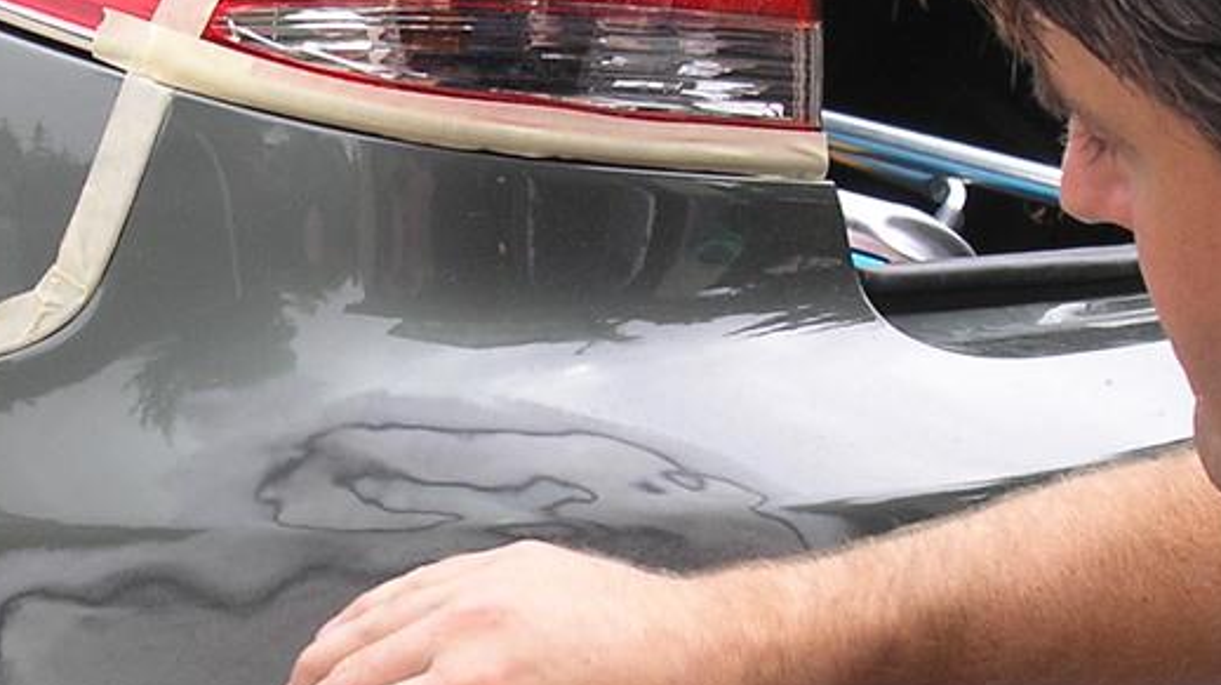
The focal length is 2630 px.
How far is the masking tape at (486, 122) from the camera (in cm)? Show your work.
Endpoints: (104, 16), (795, 182)
Real span ≈ 31.7 cm
Span in the image = √((795 - 104)² + (182 - 16)²) = 711 px
Distance = focal length × real span / span in the image = 2630 × 31.7 / 711 = 117.3 cm
